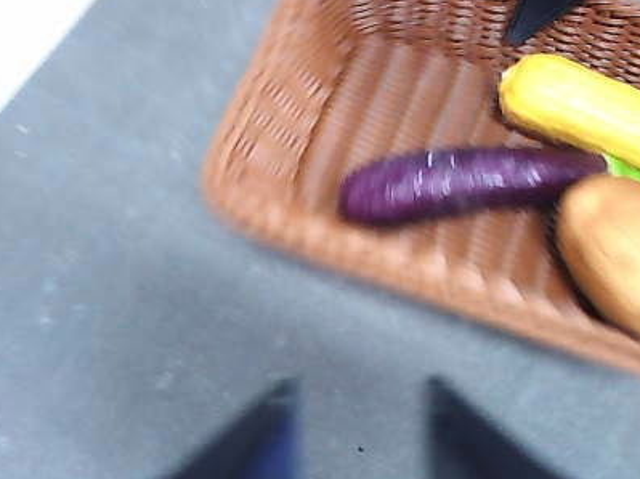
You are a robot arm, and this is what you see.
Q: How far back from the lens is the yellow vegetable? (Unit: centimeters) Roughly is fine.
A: 45 centimetres
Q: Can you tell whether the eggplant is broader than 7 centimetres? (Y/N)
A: N
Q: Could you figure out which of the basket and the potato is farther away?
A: the basket
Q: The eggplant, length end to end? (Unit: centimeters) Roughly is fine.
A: 16 centimetres
